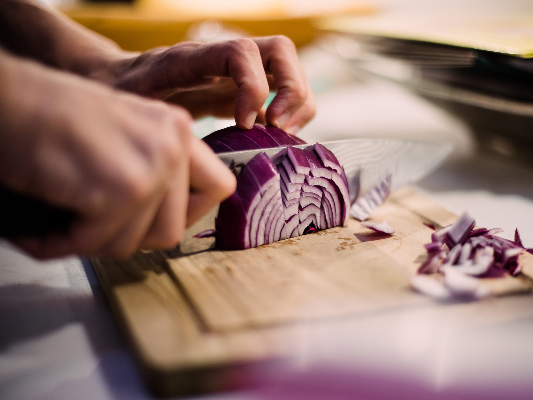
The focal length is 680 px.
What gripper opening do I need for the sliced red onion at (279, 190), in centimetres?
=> 8.4 cm
